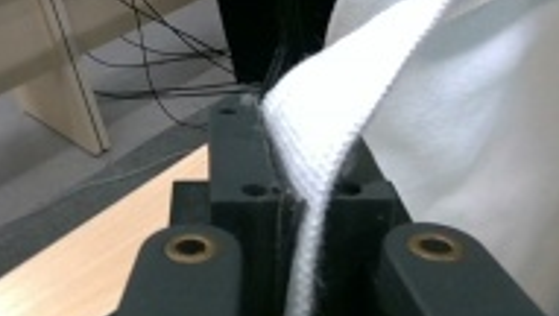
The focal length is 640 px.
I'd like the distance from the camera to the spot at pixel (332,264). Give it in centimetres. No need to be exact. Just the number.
8

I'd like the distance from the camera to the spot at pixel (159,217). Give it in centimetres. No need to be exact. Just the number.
59

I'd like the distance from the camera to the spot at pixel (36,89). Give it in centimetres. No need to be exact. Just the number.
208

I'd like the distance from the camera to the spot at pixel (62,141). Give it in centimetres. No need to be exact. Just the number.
211

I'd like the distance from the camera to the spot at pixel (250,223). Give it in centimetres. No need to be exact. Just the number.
8

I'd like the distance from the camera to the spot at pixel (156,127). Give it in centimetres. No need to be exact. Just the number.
208

